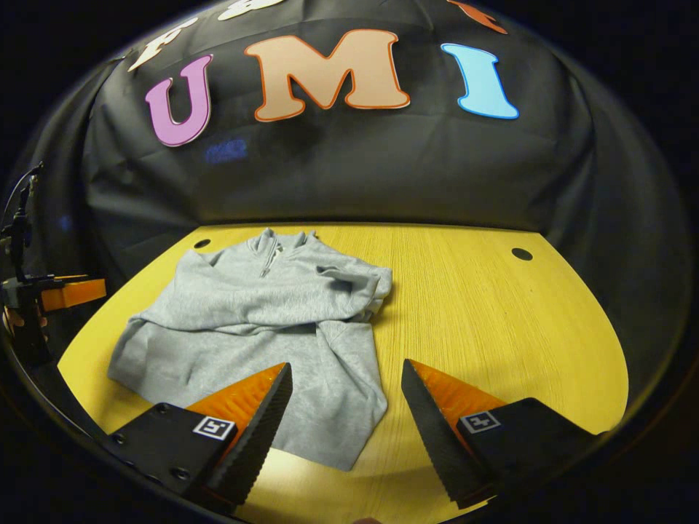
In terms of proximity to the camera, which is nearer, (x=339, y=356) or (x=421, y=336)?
(x=339, y=356)

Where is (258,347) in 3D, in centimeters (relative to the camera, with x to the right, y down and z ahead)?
(-11.9, 12.7, 27.1)

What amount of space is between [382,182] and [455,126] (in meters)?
0.254

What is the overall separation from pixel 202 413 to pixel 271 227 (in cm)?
62.1

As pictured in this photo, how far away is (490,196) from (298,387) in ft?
2.054

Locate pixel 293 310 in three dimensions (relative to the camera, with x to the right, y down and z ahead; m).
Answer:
(-0.071, 0.070, 0.286)

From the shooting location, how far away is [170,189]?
0.535 metres

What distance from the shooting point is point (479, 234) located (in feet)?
1.781

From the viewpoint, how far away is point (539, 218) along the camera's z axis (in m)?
0.516

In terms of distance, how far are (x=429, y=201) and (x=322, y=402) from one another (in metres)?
0.541

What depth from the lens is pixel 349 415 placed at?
0.194 m

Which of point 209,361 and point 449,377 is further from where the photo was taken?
point 209,361

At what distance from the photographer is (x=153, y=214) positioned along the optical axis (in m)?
0.555

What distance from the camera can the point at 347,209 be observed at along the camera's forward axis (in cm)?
59.7

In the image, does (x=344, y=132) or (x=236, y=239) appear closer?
(x=344, y=132)

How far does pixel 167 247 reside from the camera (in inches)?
25.84

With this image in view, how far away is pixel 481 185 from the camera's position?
50.0 centimetres

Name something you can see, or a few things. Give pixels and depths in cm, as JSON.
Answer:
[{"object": "yellow table", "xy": [494, 320], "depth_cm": 29.9}, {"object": "gray garment", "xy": [261, 320], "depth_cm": 28.0}]
